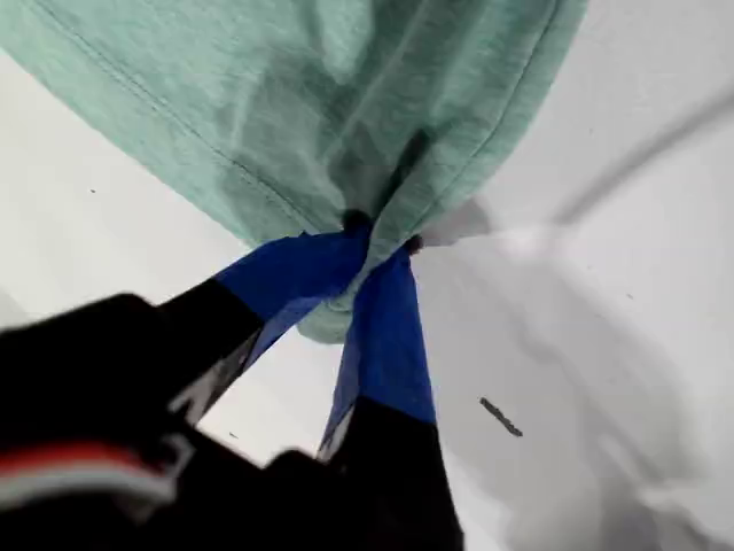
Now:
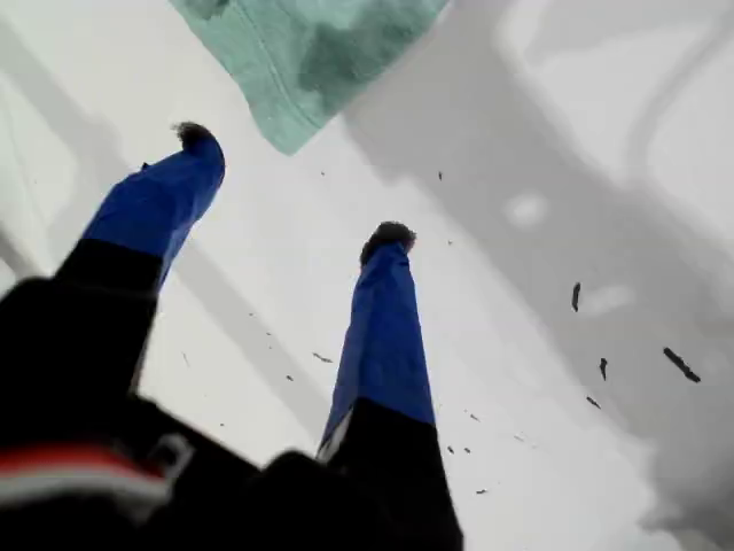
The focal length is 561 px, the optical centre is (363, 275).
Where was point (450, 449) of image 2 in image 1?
hidden
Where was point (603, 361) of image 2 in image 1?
hidden
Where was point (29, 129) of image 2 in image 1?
out of view
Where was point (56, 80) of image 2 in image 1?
out of view
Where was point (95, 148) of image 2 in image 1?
out of view
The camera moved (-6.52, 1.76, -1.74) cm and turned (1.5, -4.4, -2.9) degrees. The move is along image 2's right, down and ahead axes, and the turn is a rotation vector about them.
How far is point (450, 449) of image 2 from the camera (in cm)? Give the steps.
Match in image 1: hidden, so can't triangulate
Estimated depth ≈ 27.4 cm
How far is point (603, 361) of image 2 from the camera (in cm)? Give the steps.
Match in image 1: hidden, so can't triangulate
Estimated depth ≈ 20.6 cm
